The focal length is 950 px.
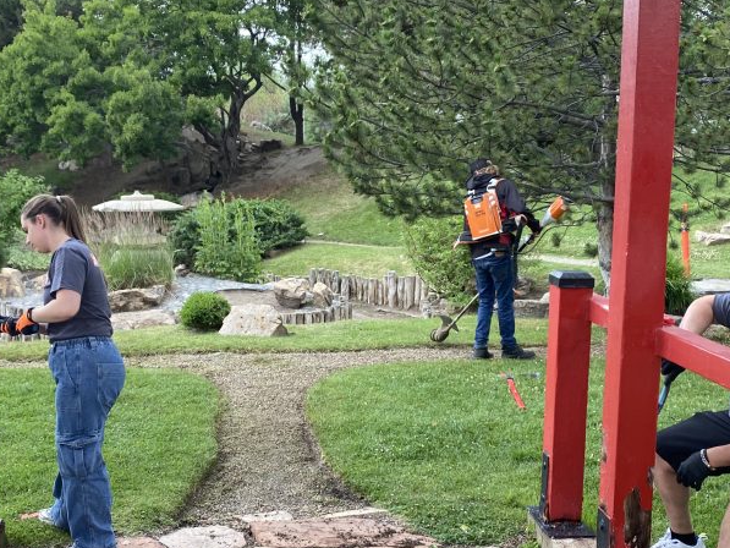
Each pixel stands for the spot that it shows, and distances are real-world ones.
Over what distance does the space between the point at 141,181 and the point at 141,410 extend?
86.2 ft

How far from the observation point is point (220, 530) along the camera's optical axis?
3993 mm

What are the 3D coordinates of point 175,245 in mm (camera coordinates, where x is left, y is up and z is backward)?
(4034, 604, -20121)

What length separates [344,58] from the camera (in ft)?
29.6

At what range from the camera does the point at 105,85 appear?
28.5m

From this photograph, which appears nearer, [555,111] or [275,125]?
[555,111]

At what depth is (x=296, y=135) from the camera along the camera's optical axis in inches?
1345

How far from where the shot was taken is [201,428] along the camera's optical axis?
5.70m

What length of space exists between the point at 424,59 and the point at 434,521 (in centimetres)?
472

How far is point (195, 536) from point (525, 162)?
189 inches

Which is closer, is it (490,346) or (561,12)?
(561,12)

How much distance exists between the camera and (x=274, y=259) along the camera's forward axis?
21.3 m

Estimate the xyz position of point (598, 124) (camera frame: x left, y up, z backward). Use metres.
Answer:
(-1.96, 1.25, -8.11)

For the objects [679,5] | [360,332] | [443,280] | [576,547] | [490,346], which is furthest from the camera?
[443,280]

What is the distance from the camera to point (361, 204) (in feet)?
87.8

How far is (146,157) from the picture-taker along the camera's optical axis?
29.7 metres

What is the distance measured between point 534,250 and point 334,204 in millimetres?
13480

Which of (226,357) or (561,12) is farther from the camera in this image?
(226,357)

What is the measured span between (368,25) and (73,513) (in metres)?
6.07

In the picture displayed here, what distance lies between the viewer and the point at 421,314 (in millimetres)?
13751

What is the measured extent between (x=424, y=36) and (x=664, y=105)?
511 centimetres

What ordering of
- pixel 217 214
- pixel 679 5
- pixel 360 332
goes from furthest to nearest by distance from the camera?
1. pixel 217 214
2. pixel 360 332
3. pixel 679 5

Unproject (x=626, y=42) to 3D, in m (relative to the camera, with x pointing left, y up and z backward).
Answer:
(-0.77, 0.68, -2.88)
